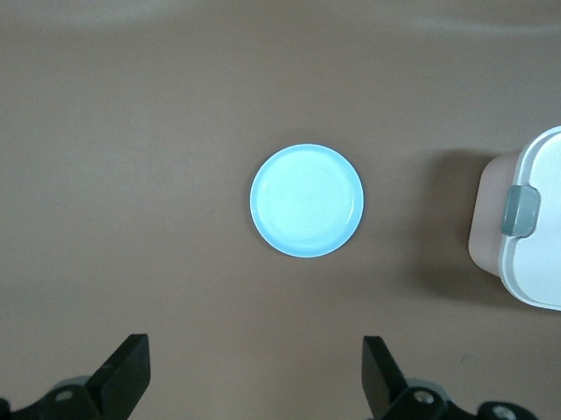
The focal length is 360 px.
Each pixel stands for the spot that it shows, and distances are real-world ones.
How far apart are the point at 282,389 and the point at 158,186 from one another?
0.413 meters

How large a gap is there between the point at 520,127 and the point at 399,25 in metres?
0.265

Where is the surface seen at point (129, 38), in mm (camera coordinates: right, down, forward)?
(-251, -284, 600)

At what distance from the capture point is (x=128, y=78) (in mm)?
603

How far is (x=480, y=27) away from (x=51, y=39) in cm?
70.8

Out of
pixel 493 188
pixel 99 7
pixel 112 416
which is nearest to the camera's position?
pixel 112 416

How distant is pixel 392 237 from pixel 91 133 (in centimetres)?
53.7

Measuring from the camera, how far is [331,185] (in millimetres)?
606

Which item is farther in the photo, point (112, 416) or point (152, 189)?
point (152, 189)

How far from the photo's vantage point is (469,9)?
1.965 feet

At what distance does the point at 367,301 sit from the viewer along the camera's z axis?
61.9cm

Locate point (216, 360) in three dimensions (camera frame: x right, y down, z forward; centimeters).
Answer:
(-11.3, 26.3, 62.2)

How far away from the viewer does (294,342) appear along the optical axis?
2.038ft

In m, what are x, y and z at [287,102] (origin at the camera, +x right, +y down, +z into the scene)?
(0.012, -0.179, 0.606)

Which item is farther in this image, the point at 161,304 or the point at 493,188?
the point at 161,304

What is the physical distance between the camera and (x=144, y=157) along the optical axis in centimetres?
60.9

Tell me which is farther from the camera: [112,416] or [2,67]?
[2,67]

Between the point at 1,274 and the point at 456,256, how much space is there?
30.94 inches

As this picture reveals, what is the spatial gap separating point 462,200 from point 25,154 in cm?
74.4

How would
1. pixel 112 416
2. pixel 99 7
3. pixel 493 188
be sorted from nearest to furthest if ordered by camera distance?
pixel 112 416 → pixel 493 188 → pixel 99 7

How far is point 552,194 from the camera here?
45.8 centimetres

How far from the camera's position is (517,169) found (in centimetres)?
46.7

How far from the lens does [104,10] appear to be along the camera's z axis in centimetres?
59.8
